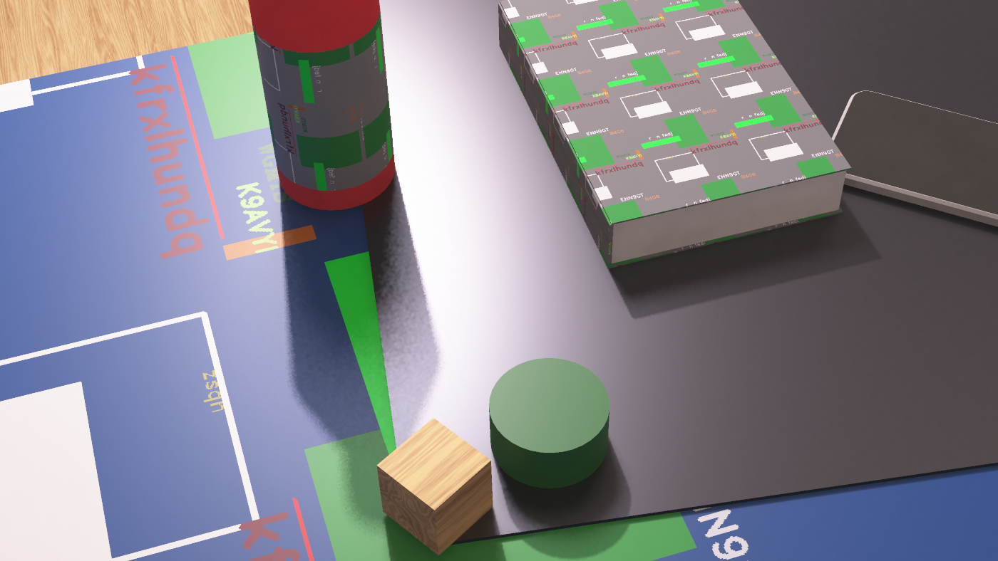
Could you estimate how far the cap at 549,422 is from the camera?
about 71.1 centimeters
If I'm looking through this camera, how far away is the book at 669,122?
about 84.3 centimeters
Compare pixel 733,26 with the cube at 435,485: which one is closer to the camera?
the cube at 435,485
